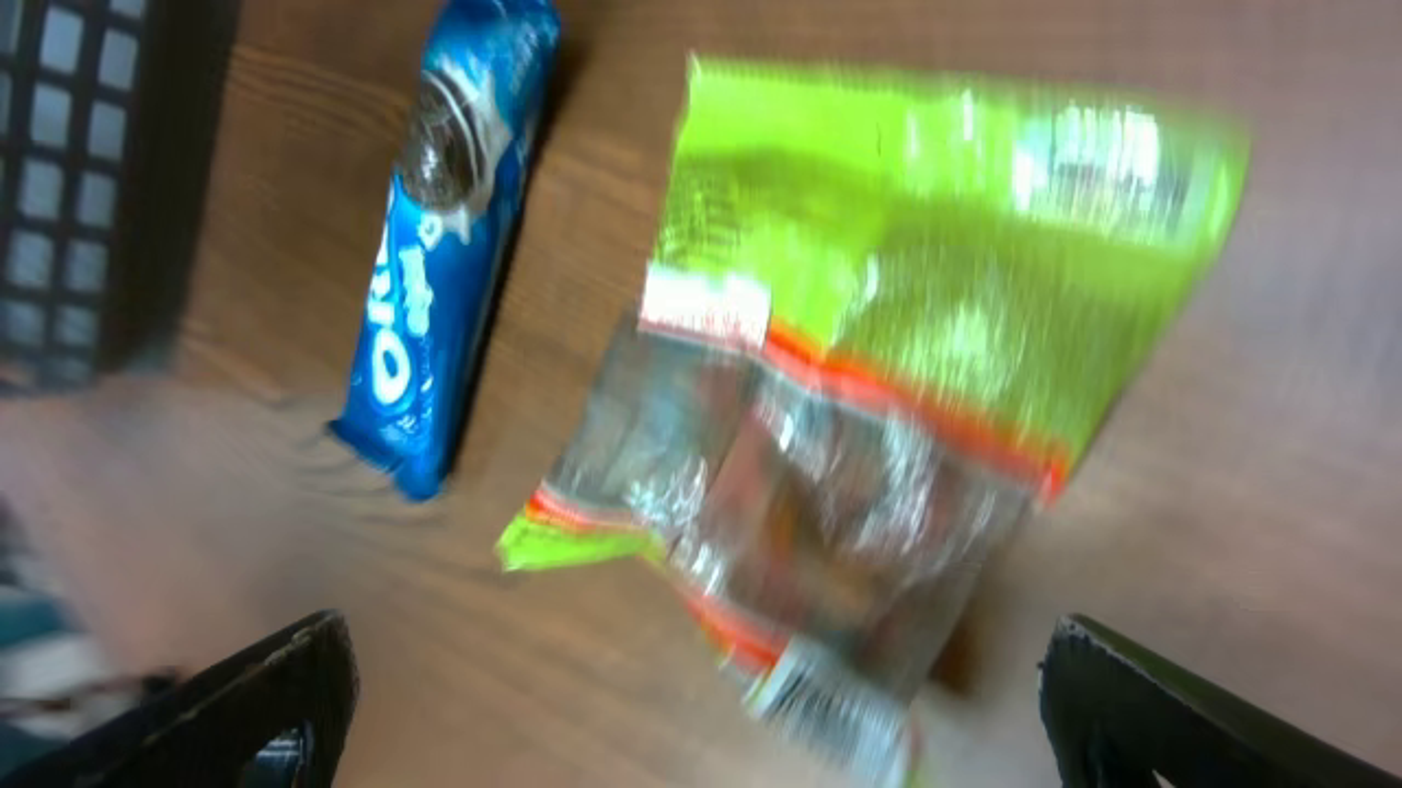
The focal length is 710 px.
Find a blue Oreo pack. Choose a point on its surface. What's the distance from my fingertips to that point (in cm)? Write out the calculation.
Where the fingertips would meet: at (693, 651), depth ≈ 9.5 cm
Blue Oreo pack: at (489, 53), depth ≈ 23.8 cm
Ahead = object depth - fingertip depth = 23.8 - 9.5 = 14.3 cm
Right of the fingertips ≈ -6.9 cm
Down from the fingertips ≈ -14.9 cm
Total distance = √(ahead² + right² + down²) = √(14.3² + (-6.9)² + (-14.9)²) = 21.8 cm
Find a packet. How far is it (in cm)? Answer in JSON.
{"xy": [943, 237], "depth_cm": 18.8}
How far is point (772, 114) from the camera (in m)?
0.218
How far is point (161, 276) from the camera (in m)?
0.423
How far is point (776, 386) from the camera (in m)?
0.200
